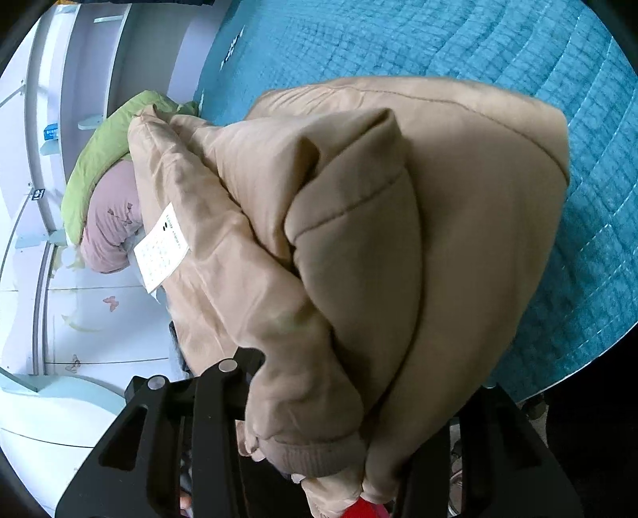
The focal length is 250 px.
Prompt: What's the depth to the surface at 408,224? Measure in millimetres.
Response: 73

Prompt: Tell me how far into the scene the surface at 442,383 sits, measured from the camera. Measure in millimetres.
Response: 64

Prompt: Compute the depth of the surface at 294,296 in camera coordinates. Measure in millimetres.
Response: 77

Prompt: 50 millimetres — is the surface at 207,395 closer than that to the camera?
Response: No

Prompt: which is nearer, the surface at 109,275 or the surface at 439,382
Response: surface at 439,382

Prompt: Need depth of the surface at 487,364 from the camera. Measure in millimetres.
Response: 63

